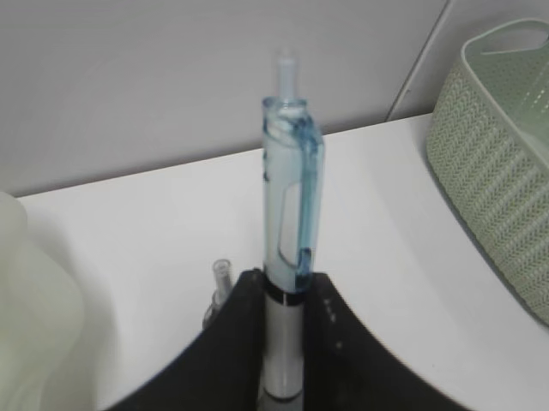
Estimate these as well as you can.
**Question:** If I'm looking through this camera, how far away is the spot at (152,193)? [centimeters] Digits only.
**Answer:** 28.4

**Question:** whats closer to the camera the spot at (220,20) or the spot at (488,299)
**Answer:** spot at (220,20)

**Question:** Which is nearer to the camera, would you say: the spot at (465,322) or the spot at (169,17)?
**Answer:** spot at (169,17)

